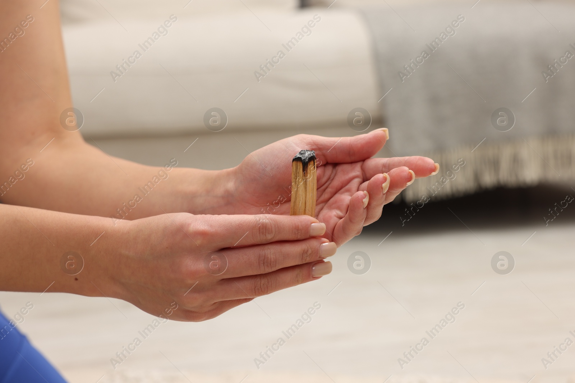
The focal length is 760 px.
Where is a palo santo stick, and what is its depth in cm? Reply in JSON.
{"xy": [303, 183], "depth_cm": 57.6}
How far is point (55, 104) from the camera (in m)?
0.710
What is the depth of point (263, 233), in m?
0.537
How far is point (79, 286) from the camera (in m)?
0.573
